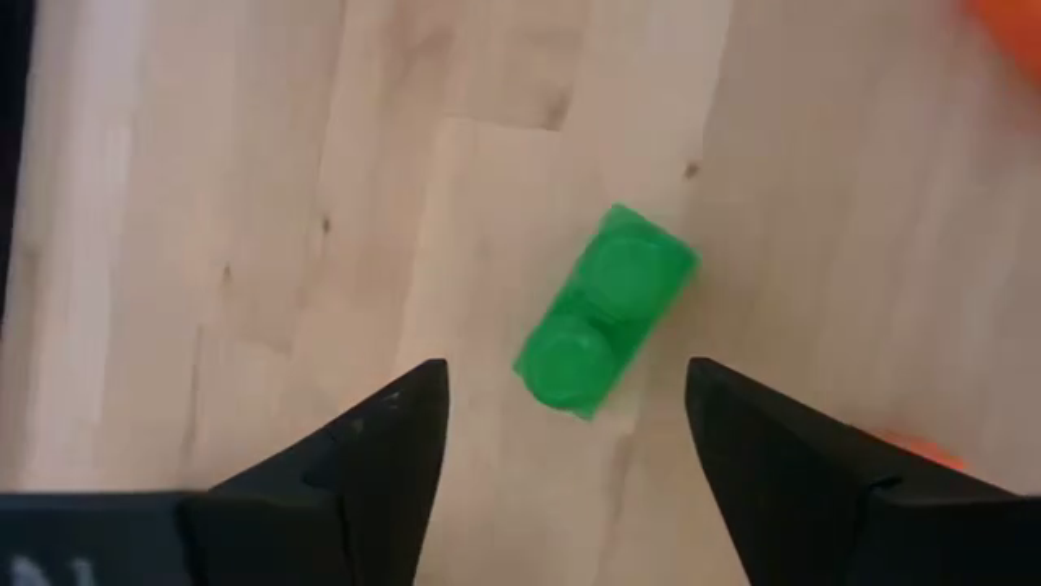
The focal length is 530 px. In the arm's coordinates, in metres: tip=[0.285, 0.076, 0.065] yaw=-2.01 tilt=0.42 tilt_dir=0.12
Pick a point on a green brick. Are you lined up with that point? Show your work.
Green brick: pixel (602, 306)
Spot straight below the gripper: (591, 370)
Error right in the picture ≈ 0.003 m
Error up in the picture ≈ 0.017 m
Picture right, in the arm's axes = (cos(yaw), sin(yaw)) = (cos(-2.01), sin(-2.01)) = (-0.425, -0.905)
Picture up, in the arm's axes = (-sin(yaw), cos(yaw)) = (0.905, -0.425)
Move = error right × picture right + error up × picture up = 0.003 × (-0.425, -0.905) + 0.017 × (0.905, -0.425) = (0.014, -0.010) m
Goal = tip + move = (0.285, 0.076) + (0.014, -0.010) = (0.299, 0.066) m
Length of the move = √(0.014² + (-0.010)²) = 0.017 m
Lined up (within 0.02 m)? 0.017 < 0.02, so yes
